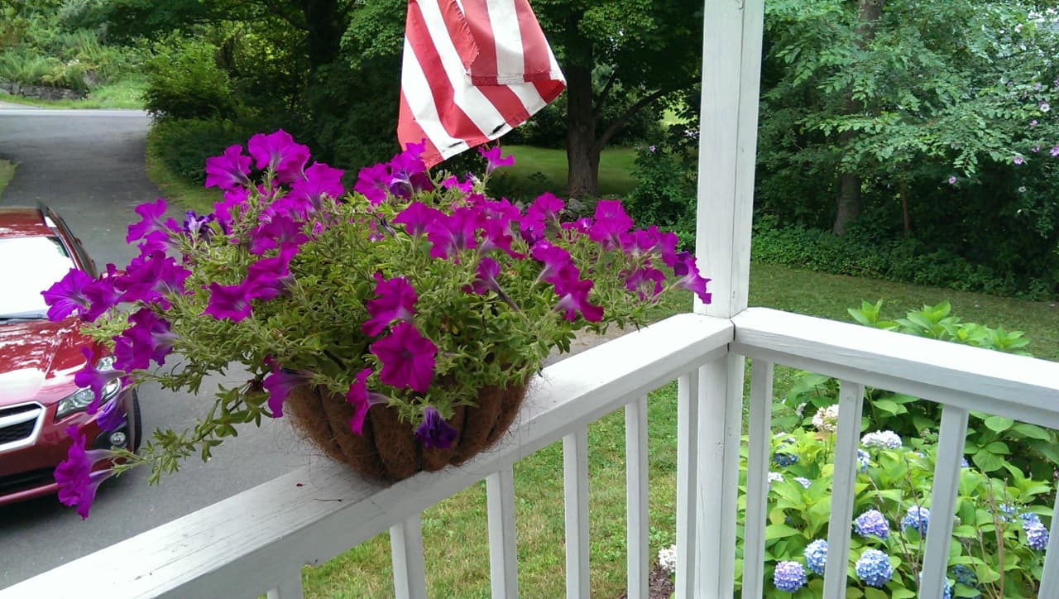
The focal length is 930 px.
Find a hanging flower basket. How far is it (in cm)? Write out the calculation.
Location: (357, 305)
Edge pixels: (50, 315), (696, 268)
Apparent size = √((696 − 50)² + (315 − 268)²) = 648 px
True size ≈ 70.9 cm
Depth = focal length × true size ÷ apparent size = 930 × 70.9 ÷ 648 = 101.8 cm
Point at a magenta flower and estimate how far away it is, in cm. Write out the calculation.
Location: (80, 473)
Edge pixels: (76, 427), (80, 518)
Apparent size = √((80 − 76)² + (518 − 427)²) = 91 px
True size ≈ 9.4 cm
Depth = focal length × true size ÷ apparent size = 930 × 9.4 ÷ 91 = 96.1 cm
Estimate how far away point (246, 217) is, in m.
1.019
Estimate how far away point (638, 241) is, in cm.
114.2
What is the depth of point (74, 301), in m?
0.994
